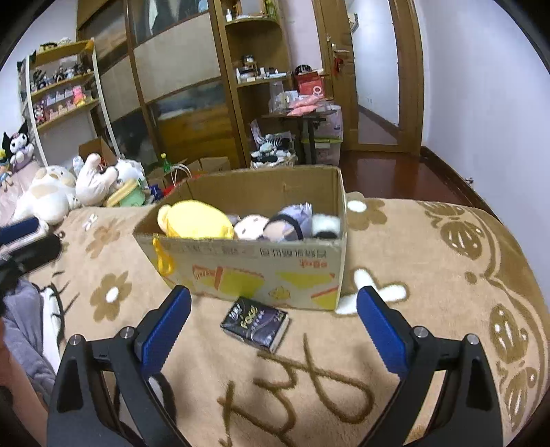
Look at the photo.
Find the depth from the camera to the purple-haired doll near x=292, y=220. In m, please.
That's 0.223 metres.
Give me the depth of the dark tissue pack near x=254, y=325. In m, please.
Looks like 0.207 metres.
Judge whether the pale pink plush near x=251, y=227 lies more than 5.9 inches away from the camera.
yes
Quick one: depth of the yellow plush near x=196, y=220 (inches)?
The yellow plush near x=196, y=220 sits about 9.3 inches away.
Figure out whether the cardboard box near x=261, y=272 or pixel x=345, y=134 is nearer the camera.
It's the cardboard box near x=261, y=272.
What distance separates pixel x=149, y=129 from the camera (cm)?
Its depth is about 125.7 centimetres.
